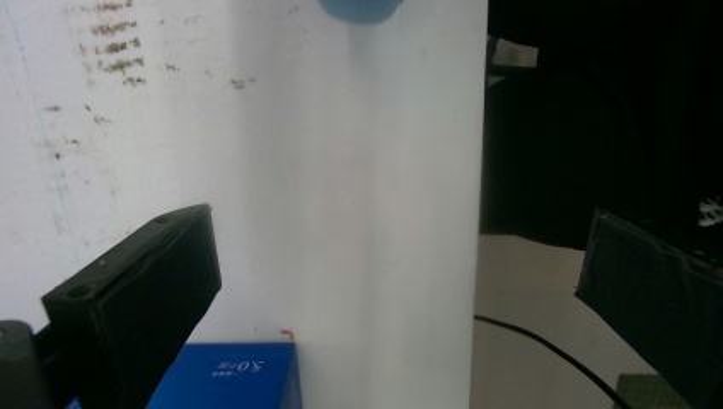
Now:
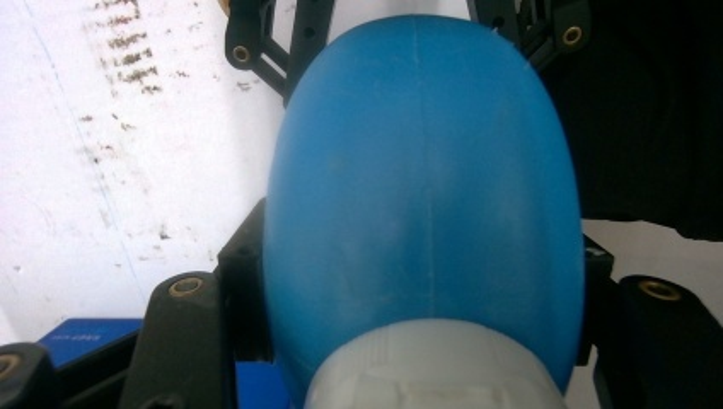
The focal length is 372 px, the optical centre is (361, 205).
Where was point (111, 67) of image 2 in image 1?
[91, 54]
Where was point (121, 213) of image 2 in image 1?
[80, 218]
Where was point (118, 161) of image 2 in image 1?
[84, 157]
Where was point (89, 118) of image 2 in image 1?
[56, 108]
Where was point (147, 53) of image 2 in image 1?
[135, 43]
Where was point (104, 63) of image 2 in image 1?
[84, 50]
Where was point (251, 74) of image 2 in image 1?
[247, 71]
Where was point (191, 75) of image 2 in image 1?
[181, 69]
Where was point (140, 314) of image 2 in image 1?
hidden
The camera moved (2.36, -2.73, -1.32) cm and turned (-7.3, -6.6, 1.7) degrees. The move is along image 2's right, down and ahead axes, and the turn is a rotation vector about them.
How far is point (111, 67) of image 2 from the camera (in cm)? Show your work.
Same point in image 1: (91, 54)
Lens distortion: small
Corrected for the turn = (91, 54) rotated by (7.3, 6.6, -1.7) degrees = (134, 17)
Shift in y = 17 - 67 = -50 px
Pixels from centre = 17 - 205 = -188 px
Depth = (focal length * move down - pixels from centre * move ahead) / shift = (372 * (-2.73) - (-188) * (-1.32)) / (-50) = (-1015.56 - 248.16) / (-50) = -1263.72 / (-50) = 25.3 cm
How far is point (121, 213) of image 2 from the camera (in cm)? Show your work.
Same point in image 1: (80, 218)
Lens distortion: small
Corrected for the turn = (80, 218) rotated by (7.3, 6.6, -1.7) degrees = (141, 178)
Shift in y = 178 - 213 = -35 px
Pixels from centre = 178 - 205 = -27 px
Depth = (focal length * move down - pixels from centre * move ahead) / shift = (372 * (-2.73) - (-27) * (-1.32)) / (-35) = (-1015.56 - 35.64) / (-35) = -1051.2 / (-35) = 30.0 cm
